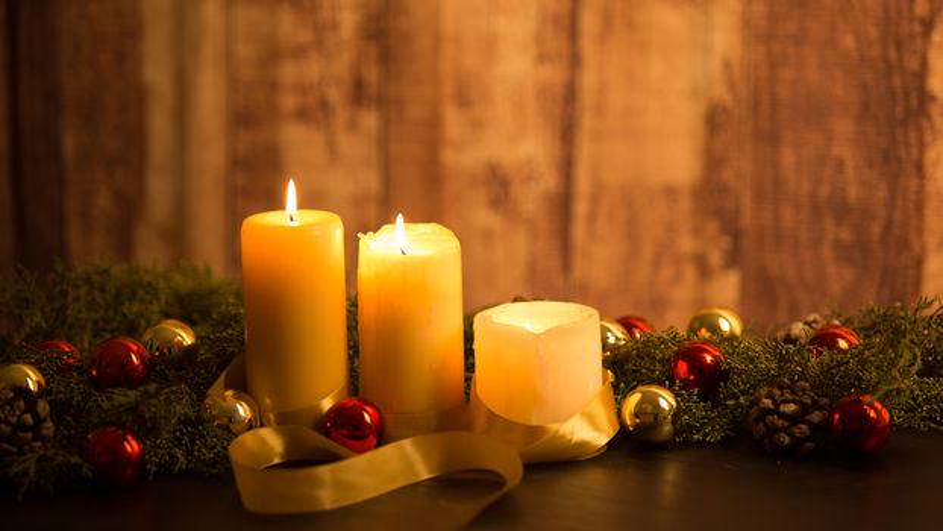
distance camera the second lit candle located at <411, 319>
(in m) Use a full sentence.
The depth of the second lit candle located at <411, 319> is 1.26 metres.
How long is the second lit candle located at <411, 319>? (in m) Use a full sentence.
The real-world length of the second lit candle located at <411, 319> comes to approximately 0.12 metres.
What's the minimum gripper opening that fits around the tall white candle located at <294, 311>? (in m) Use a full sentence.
The breadth of the tall white candle located at <294, 311> is about 0.06 metres.
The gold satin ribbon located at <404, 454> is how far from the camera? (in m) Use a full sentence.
The distance between the lens and the gold satin ribbon located at <404, 454> is 1.23 metres.
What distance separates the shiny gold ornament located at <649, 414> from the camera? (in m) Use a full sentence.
The shiny gold ornament located at <649, 414> has a depth from the camera of 1.28 metres.
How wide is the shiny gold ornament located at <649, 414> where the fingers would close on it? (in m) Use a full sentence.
The breadth of the shiny gold ornament located at <649, 414> is about 0.04 metres.
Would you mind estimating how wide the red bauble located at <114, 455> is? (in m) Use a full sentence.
The true width of the red bauble located at <114, 455> is 0.04 metres.
